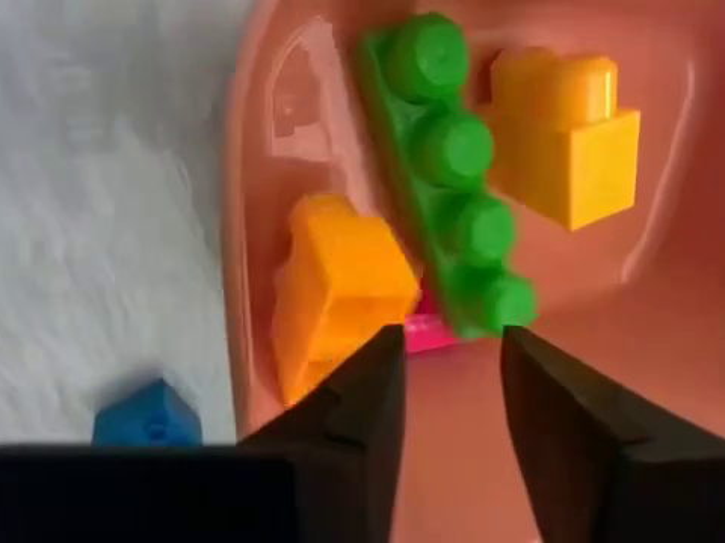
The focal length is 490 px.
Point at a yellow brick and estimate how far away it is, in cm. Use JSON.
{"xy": [564, 136], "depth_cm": 17.2}
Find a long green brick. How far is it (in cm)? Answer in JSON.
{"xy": [449, 172], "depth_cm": 16.9}
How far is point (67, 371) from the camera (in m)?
0.199
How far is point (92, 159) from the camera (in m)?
0.171
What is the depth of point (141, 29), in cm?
16.1
